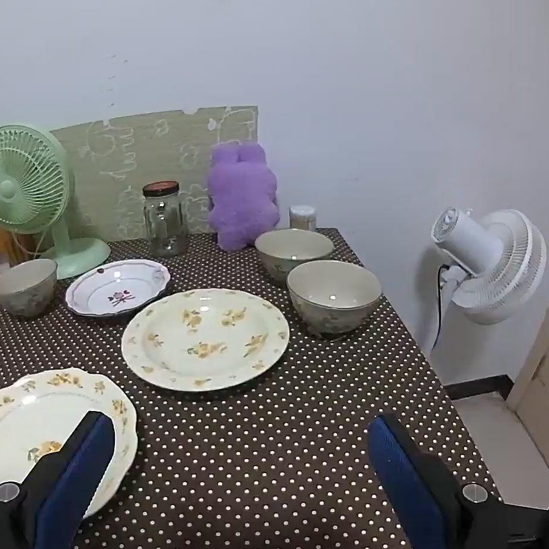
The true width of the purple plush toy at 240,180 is 12.8 cm.
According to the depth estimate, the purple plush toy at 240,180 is 66.7 cm from the camera.
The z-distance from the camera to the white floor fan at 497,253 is 64.4 cm.
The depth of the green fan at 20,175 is 49.7 cm.
